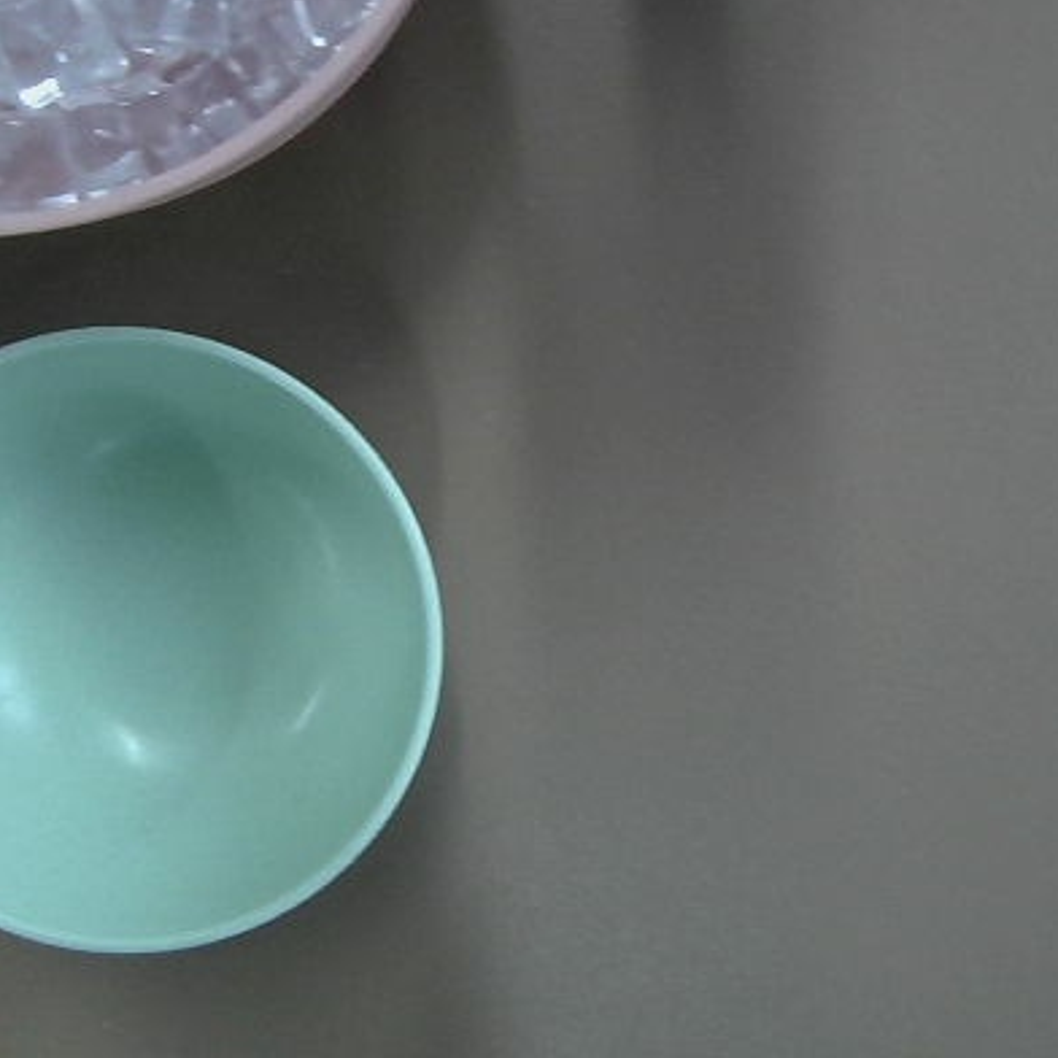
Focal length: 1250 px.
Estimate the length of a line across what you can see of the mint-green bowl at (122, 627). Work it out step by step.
Real size ≈ 14.0 cm
Edges: (122, 330), (122, 948)
Apparent size = 948 − 330 = 618 px
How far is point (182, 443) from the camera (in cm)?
32.4
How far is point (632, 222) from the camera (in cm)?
32.6
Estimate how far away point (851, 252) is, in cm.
32.9
